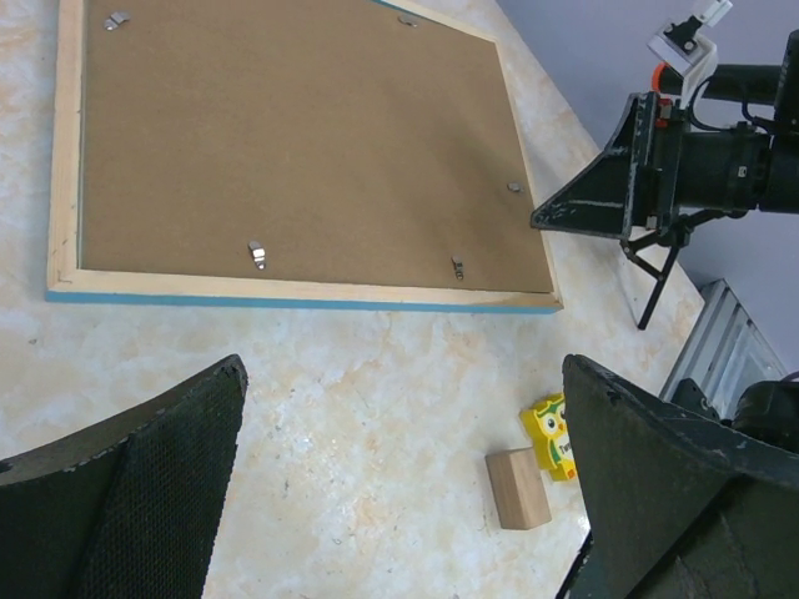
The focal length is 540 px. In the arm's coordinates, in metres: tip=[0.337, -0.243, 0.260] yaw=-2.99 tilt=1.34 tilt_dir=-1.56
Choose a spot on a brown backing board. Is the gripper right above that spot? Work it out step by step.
Brown backing board: pixel (297, 124)
Going straight down, the gripper lands at: (212, 469)
Error right in the picture ≈ 0.024 m
Error up in the picture ≈ 0.276 m
Picture right, in the arm's axes = (cos(yaw), sin(yaw)) = (cos(-2.99), sin(-2.99)) = (-0.989, -0.151)
Picture up, in the arm's axes = (-sin(yaw), cos(yaw)) = (0.151, -0.989)
Move = error right * picture right + error up * picture up = 0.024 * (-0.989, -0.151) + 0.276 * (0.151, -0.989) = (0.018, -0.277) m
Target = tip + move = (0.337, -0.243) + (0.018, -0.277) = (0.355, -0.520) m
Distance to move = sqrt(0.018^2 + (-0.277)^2) = 0.278 m
Lined up (within 0.02 m)? 0.278 >= 0.02, so no
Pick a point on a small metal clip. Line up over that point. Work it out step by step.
Small metal clip: pixel (254, 243)
Going straight down, the gripper lands at: (212, 469)
Error right in the picture ≈ 0.002 m
Error up in the picture ≈ 0.155 m
Picture right, in the arm's axes = (cos(yaw), sin(yaw)) = (cos(-2.99), sin(-2.99)) = (-0.989, -0.151)
Picture up, in the arm's axes = (-sin(yaw), cos(yaw)) = (0.151, -0.989)
Move = error right * picture right + error up * picture up = 0.002 * (-0.989, -0.151) + 0.155 * (0.151, -0.989) = (0.021, -0.154) m
Target = tip + move = (0.337, -0.243) + (0.021, -0.154) = (0.358, -0.397) m
Distance to move = sqrt(0.021^2 + (-0.154)^2) = 0.155 m
Lined up already (within 0.02 m)? 0.155 >= 0.02, so no
